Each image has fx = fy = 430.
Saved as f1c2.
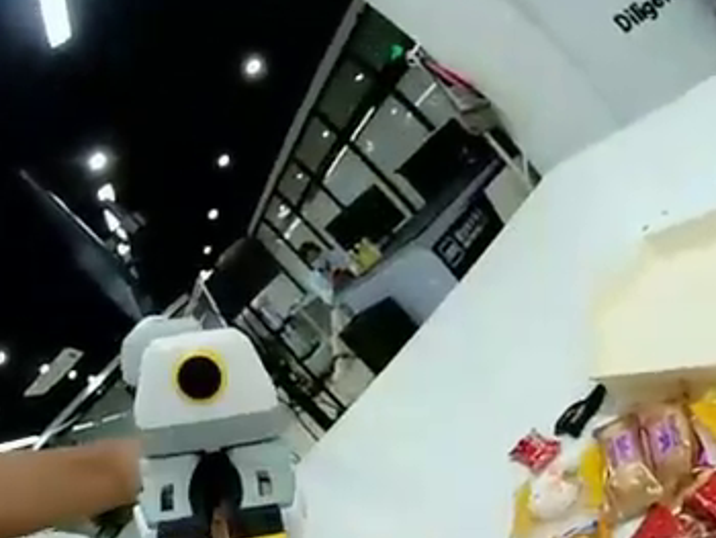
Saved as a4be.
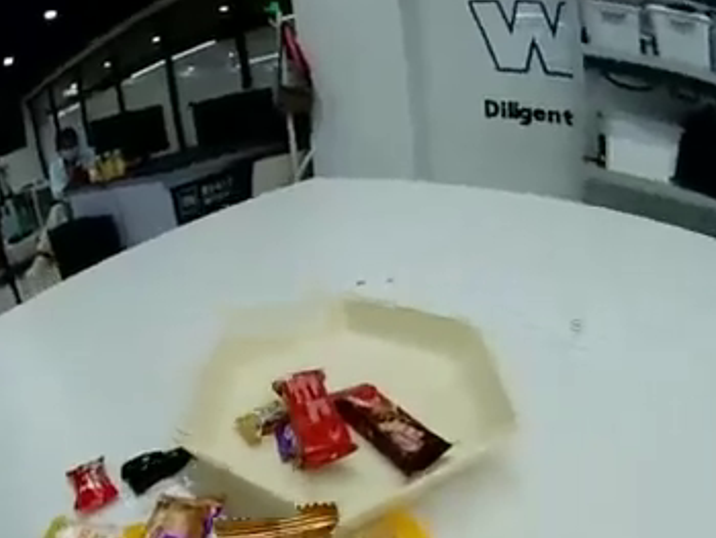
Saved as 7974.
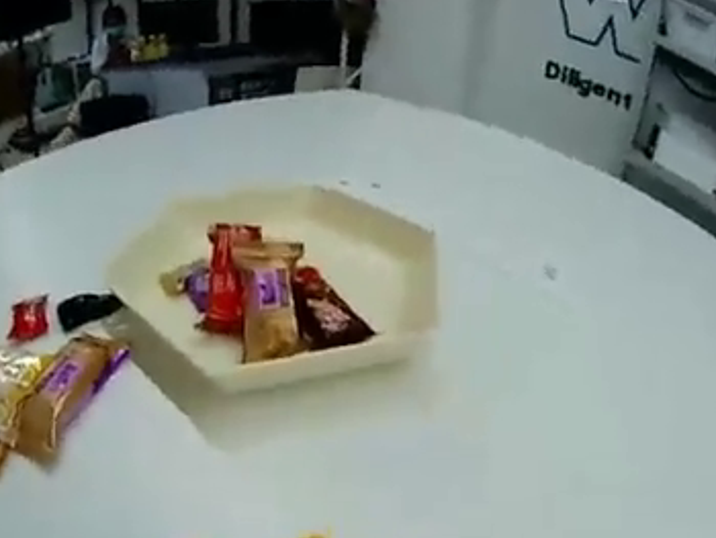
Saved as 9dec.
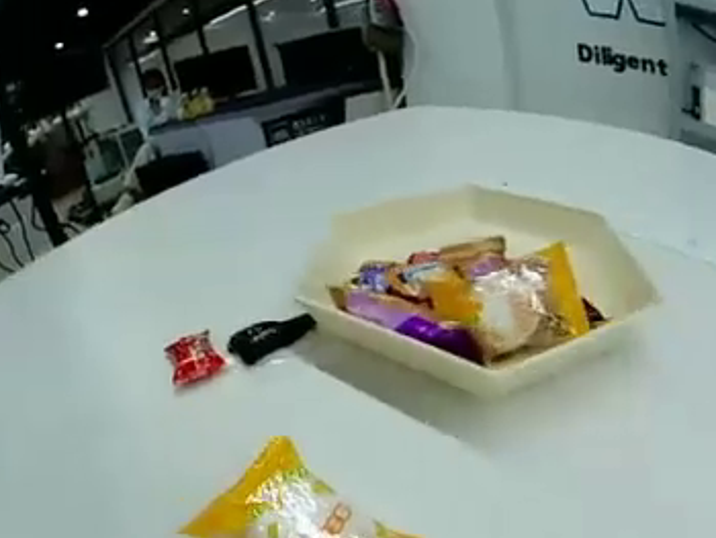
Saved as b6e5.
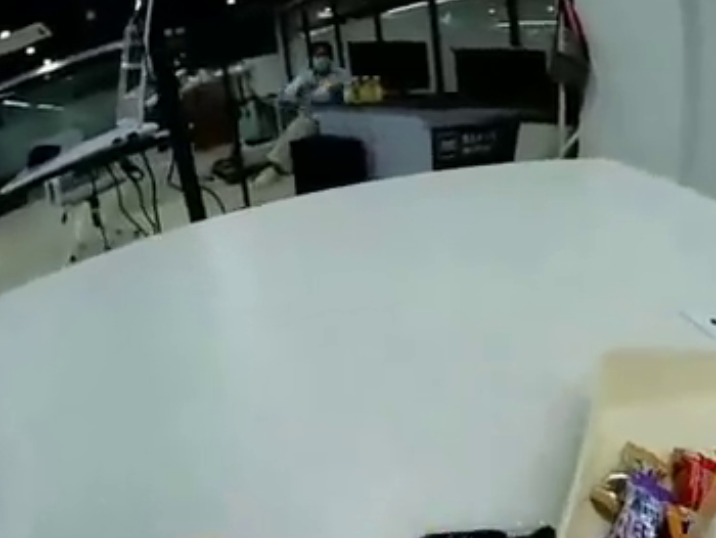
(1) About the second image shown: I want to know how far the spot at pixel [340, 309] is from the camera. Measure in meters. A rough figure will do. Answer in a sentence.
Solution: The distance between the camera and the spot at pixel [340, 309] comes out to 0.4 m.
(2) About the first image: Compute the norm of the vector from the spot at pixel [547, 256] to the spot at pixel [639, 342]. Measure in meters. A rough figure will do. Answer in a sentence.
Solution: A straight line from the spot at pixel [547, 256] to the spot at pixel [639, 342] would be 0.4 m long.
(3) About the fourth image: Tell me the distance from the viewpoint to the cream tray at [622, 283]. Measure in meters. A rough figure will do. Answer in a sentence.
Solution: The cream tray at [622, 283] has a depth from the camera of 0.2 m.
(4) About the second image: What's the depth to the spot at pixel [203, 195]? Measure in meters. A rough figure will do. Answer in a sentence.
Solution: The z-distance from the camera to the spot at pixel [203, 195] is 2.2 m.
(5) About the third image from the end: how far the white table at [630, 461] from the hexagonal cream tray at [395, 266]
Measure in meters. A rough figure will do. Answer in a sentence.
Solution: The hexagonal cream tray at [395, 266] lies at a distance from the white table at [630, 461] of about 0.2 m.
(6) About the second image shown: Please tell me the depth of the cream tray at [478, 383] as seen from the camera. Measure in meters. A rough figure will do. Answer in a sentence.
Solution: The distance between the camera and the cream tray at [478, 383] comes out to 0.3 m.
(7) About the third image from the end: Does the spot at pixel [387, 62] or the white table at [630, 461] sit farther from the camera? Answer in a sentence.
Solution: Looking at the spot at pixel [387, 62] and the white table at [630, 461], the one further back is the spot at pixel [387, 62].
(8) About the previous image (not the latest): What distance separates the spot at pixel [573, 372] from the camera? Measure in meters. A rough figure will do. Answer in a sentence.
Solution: The distance between the camera and the spot at pixel [573, 372] comes out to 0.2 m.
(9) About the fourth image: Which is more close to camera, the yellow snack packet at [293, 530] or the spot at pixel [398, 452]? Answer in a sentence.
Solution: Of the yellow snack packet at [293, 530] and the spot at pixel [398, 452], the lower depth value goes to the yellow snack packet at [293, 530].
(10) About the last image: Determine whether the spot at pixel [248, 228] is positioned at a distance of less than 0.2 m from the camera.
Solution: no
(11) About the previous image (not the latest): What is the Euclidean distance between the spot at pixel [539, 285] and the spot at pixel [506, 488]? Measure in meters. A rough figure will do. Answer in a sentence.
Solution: The actual distance between the spot at pixel [539, 285] and the spot at pixel [506, 488] is close to 0.1 m.
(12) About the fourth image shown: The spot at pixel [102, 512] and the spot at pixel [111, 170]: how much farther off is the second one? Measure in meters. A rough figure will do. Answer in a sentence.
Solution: The camera's distance to the spot at pixel [111, 170] is greater than its distance to the spot at pixel [102, 512] by 4.1 m.
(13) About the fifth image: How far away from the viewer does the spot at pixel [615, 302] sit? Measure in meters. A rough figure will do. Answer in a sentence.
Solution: The distance from the camera to the spot at pixel [615, 302] is 0.3 m.
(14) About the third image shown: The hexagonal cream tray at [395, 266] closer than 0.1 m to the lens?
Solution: no
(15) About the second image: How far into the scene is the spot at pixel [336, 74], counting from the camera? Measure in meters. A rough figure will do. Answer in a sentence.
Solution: The camera sees the spot at pixel [336, 74] at a depth of 2.4 m.
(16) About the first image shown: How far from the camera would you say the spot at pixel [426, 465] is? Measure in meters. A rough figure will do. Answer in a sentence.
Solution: The camera sees the spot at pixel [426, 465] at a depth of 0.4 m.
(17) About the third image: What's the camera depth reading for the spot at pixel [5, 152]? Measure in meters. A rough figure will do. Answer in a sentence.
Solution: The distance between the camera and the spot at pixel [5, 152] comes out to 3.2 m.
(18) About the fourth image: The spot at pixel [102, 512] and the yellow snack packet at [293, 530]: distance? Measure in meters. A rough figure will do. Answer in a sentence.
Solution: Taking depth into account, the spot at pixel [102, 512] and the yellow snack packet at [293, 530] are 0.1 m apart.
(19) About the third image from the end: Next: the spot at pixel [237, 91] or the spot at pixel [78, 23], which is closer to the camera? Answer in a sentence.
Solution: The nearer to the camera, of the spot at pixel [237, 91] and the spot at pixel [78, 23], is the spot at pixel [237, 91].
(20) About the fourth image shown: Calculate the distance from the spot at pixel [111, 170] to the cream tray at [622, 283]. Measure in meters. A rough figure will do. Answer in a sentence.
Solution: From the spot at pixel [111, 170] to the cream tray at [622, 283] it is 5.1 m.
